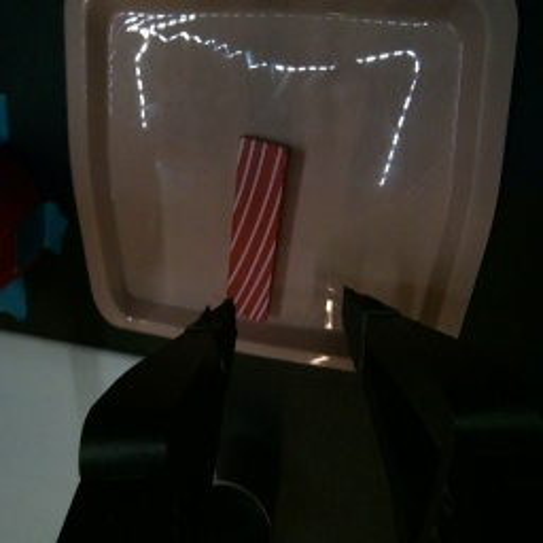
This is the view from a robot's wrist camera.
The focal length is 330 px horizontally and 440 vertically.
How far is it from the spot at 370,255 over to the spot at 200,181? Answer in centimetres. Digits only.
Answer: 9.5
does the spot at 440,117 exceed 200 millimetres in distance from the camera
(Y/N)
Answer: N.
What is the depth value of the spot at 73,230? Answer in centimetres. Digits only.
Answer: 19.9
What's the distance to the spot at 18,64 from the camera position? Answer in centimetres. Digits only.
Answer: 17.8
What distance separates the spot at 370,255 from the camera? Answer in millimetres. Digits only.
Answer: 175
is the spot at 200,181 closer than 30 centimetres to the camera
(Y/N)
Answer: Y.
